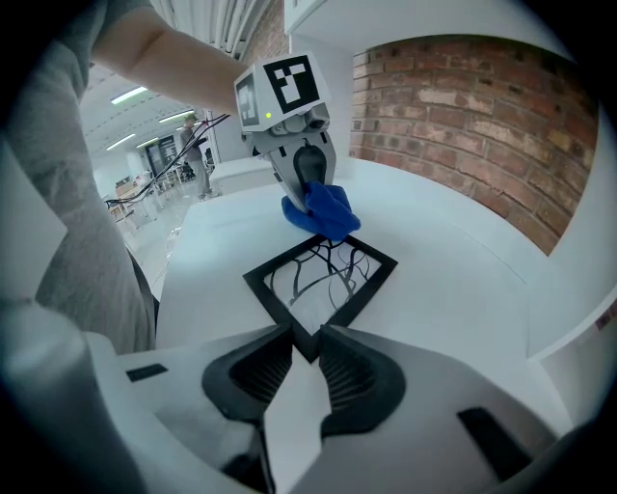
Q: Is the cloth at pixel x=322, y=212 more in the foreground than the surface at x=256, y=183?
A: yes
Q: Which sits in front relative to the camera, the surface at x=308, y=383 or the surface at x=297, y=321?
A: the surface at x=308, y=383
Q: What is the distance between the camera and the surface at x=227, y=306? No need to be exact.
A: ~13 cm
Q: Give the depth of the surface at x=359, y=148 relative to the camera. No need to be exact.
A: ~53 cm
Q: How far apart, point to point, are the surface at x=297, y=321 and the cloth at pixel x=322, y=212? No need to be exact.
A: ~12 cm
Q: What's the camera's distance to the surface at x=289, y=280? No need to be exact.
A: ~16 cm
